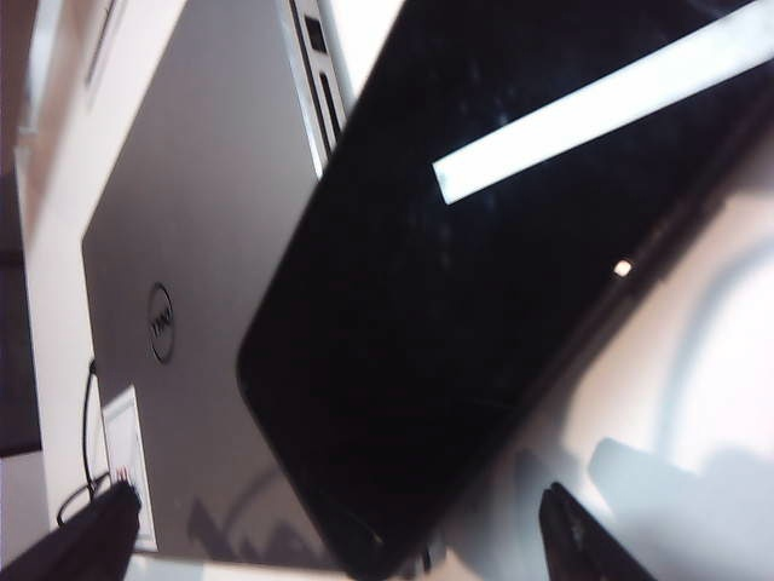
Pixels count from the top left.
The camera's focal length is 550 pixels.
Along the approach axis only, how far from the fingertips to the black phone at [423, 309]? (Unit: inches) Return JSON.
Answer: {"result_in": 1.6}
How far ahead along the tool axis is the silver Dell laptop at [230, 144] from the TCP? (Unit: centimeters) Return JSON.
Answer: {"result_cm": 14.2}
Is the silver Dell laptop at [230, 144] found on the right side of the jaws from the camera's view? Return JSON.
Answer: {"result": false}
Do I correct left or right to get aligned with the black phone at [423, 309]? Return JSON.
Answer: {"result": "right"}
